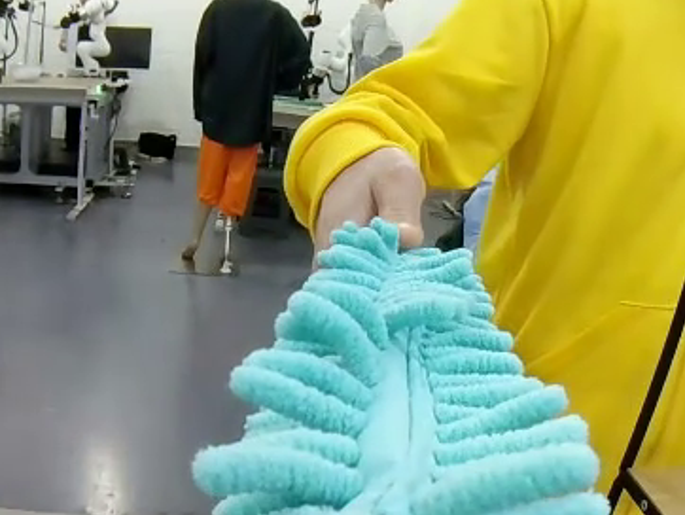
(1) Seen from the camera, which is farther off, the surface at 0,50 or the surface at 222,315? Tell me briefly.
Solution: The surface at 0,50 is farther.
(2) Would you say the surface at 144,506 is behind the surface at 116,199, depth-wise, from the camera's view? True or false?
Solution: False.
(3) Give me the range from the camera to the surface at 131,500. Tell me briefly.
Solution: Depth: 1.9 m.
